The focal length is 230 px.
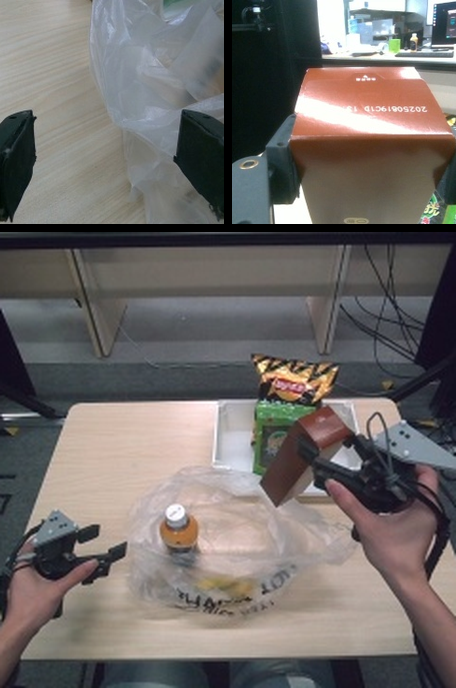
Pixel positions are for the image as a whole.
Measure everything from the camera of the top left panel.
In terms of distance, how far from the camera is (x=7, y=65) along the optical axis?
23.1cm

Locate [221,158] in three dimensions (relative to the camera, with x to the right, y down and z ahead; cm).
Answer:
(3.3, 1.4, 7.5)

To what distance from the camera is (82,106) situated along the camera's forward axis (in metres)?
0.215

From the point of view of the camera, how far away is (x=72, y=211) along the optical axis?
0.153 m

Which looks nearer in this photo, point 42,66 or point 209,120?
point 209,120

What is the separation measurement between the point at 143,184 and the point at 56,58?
162 millimetres

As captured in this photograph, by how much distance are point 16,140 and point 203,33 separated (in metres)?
0.124

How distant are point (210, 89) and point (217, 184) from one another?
8.8cm

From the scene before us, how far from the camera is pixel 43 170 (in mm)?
167

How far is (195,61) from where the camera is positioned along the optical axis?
15.1cm

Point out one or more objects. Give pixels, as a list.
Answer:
- film (160, 87)

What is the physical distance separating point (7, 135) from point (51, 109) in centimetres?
13.2

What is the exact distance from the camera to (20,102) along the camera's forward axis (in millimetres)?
203

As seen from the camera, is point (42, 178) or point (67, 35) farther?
point (67, 35)

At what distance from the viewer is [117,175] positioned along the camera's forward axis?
0.177 m

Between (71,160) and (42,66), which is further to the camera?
(42,66)

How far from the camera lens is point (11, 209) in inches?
2.73

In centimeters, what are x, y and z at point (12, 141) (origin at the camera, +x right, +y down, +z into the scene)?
(-3.3, 1.0, 7.2)
